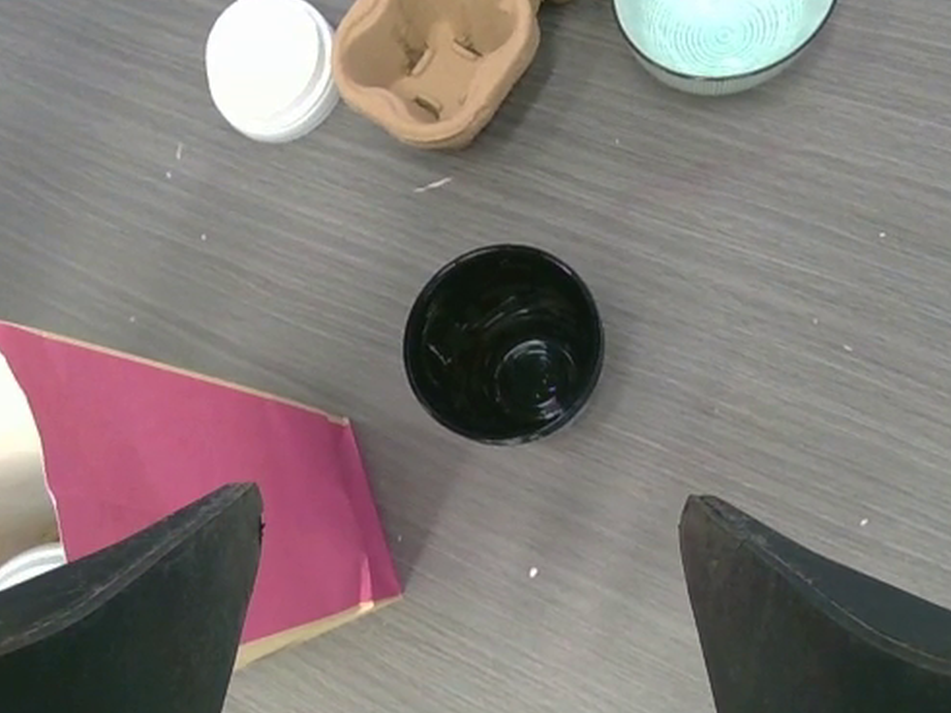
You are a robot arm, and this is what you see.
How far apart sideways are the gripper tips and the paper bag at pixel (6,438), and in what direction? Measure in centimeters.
17.0 cm left

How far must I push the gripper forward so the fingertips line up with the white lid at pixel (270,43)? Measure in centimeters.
approximately 40.2 cm

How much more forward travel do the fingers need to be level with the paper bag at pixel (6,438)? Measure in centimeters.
approximately 8.7 cm

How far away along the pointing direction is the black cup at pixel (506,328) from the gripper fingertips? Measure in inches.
approximately 8.4 in

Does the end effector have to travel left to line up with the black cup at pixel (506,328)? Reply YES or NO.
NO

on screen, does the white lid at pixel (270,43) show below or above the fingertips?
above

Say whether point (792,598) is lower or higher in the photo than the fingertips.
lower

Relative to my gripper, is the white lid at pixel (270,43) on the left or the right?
left

